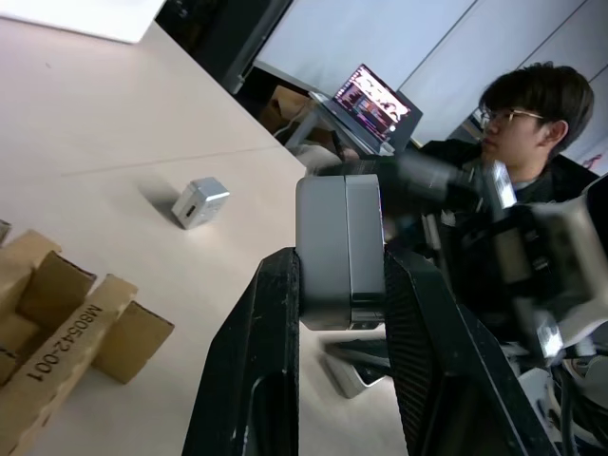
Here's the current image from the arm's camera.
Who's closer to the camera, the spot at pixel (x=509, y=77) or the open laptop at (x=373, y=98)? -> spot at pixel (x=509, y=77)
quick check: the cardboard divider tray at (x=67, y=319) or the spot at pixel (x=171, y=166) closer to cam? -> cardboard divider tray at (x=67, y=319)
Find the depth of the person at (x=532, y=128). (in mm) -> 861
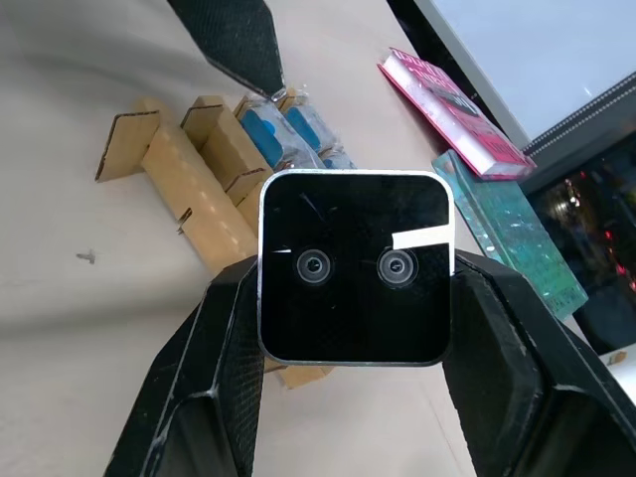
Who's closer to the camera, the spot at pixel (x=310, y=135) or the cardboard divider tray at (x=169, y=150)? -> cardboard divider tray at (x=169, y=150)
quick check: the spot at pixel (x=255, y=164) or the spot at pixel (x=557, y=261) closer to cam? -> spot at pixel (x=255, y=164)
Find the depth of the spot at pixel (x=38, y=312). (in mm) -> 168
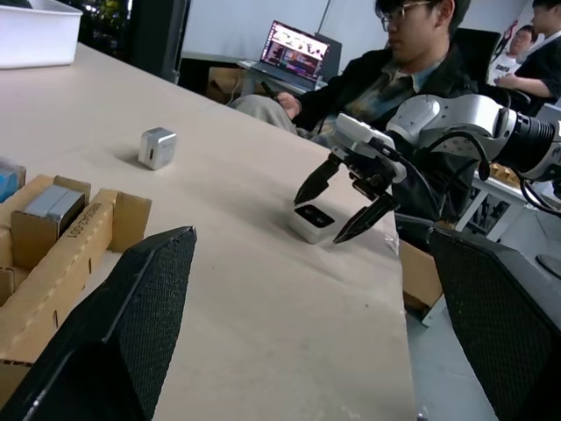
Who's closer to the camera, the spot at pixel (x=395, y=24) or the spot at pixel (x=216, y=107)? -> spot at pixel (x=216, y=107)
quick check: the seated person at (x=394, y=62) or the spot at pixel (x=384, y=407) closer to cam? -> spot at pixel (x=384, y=407)
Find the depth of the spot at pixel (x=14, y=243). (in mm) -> 207
